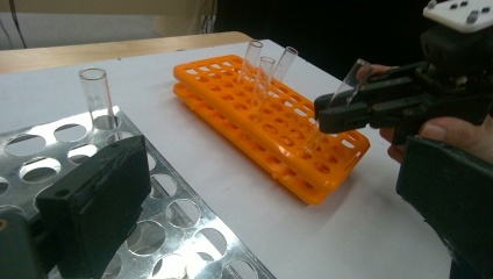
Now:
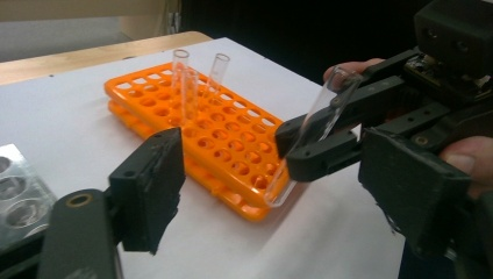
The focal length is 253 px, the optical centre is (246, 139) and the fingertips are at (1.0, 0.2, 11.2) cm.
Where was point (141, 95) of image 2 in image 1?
[207, 81]
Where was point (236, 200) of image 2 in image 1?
[297, 183]
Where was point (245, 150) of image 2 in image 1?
[306, 138]
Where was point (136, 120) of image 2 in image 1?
[201, 103]
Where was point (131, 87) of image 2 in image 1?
[198, 73]
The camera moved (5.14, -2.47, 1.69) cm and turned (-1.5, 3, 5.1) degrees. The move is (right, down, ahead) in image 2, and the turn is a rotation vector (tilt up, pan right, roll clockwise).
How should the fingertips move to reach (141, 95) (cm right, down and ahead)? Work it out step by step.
In image 1: (207, 81)
Lens distortion: small
Corrected for the turn = (207, 81) rotated by (1.5, -3, -5.1) degrees = (188, 78)
Disparity in x = 188 − 141 = 47 px
Pixels from centre = 188 − 246 = -58 px
Depth = (focal length × move right − pixels from centre × move ahead) ÷ disparity = (253 × 5.14 − (-58) × 1.69) ÷ 47 = (1300.42 − (-98.02)) ÷ 47 = 1398.44 ÷ 47 = 29.8 cm
Right of the camera = (x − centre x) × depth ÷ focal length = (141 − 246) × 29.8 ÷ 253 = -12.4 cm
Down from the camera = (y − centre y) × depth ÷ focal length = (95 − 139) × 29.8 ÷ 253 = -5.2 cm
From the fingertips = (right, down, depth) − fingertips = (-12.4, -5.2, 29.8) − (1.0, 0.2, 11.2) = (-13.4, -5.4, 18.6) cm
Would closing now pinch that exact spot? no
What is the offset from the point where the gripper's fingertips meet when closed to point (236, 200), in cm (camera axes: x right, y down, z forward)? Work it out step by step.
In image 1: (297, 183)
Lens distortion: small
Corrected for the turn = (297, 183) rotated by (1.5, -3, -5.1) degrees = (287, 172)
Disparity in x = 287 − 236 = 51 px
Pixels from centre = 287 − 246 = 41 px
Depth = (focal length × move right − pixels from centre × move ahead) ÷ disparity = (253 × 5.14 − 41 × 1.69) ÷ 51 = (1300.42 − 69.29) ÷ 51 = 1231.13 ÷ 51 = 24.1 cm
Right of the camera = (x − centre x) × depth ÷ focal length = (236 − 246) × 24.1 ÷ 253 = -1.0 cm
Down from the camera = (y − centre y) × depth ÷ focal length = (200 − 139) × 24.1 ÷ 253 = 5.8 cm
From the fingertips = (right, down, depth) − fingertips = (-1.0, 5.8, 24.1) − (1.0, 0.2, 11.2) = (-2.0, 5.6, 12.9) cm
Would closing now pinch that exact spot? no
